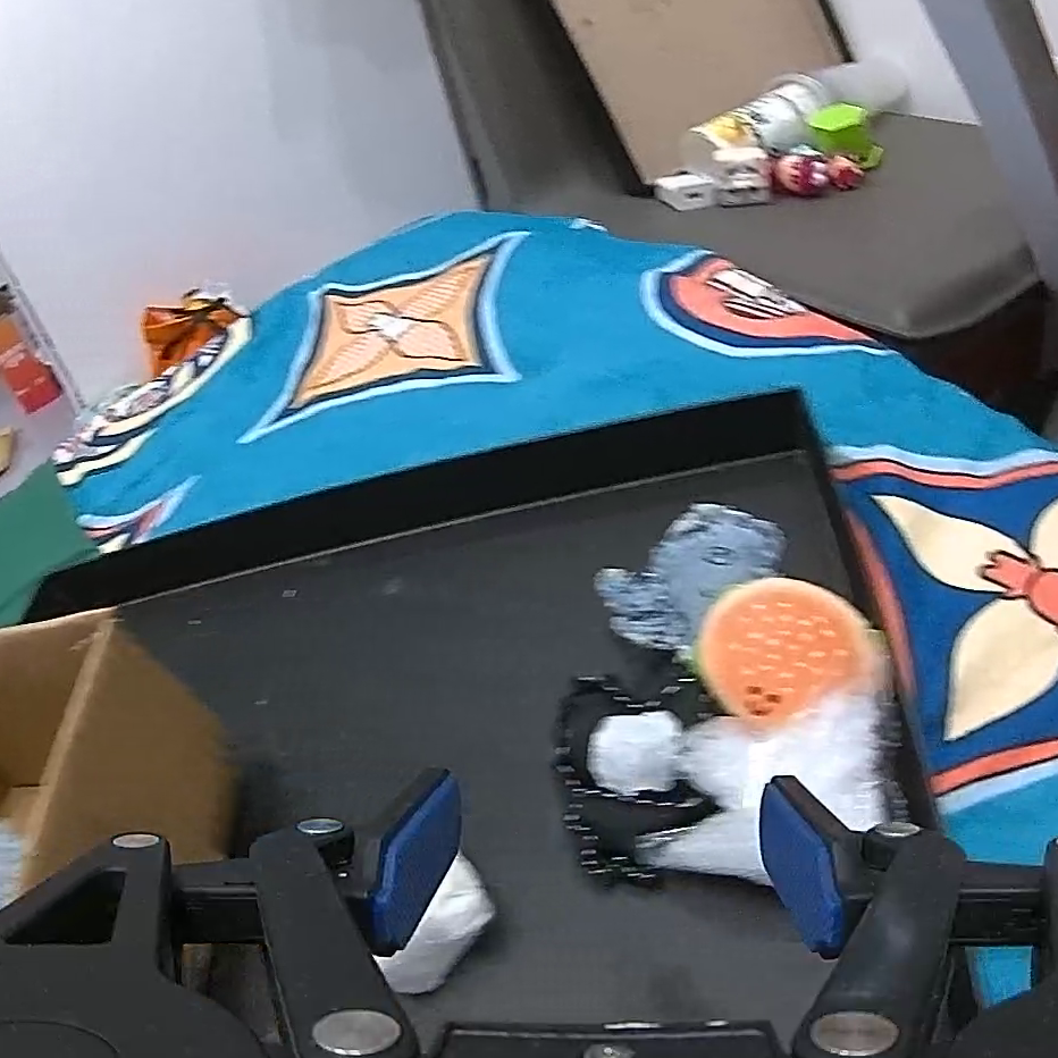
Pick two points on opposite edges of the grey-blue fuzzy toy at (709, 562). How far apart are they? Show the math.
True size ≈ 6.6 cm
Edges: (614, 631), (767, 521)
Apparent size = sqrt((767 - 614)^2 + (631 - 521)^2) = 188 px
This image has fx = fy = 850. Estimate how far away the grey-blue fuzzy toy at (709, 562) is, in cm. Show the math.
Depth = focal length * true size / apparent size = 850 * 6.6 / 188 = 29.8 cm
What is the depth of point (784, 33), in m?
0.72
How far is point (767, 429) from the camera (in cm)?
33.5
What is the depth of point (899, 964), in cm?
6.5
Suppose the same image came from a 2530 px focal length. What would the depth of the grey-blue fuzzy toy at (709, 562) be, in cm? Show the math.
Depth = focal length * true size / apparent size = 2530 * 6.6 / 188 = 88.8 cm
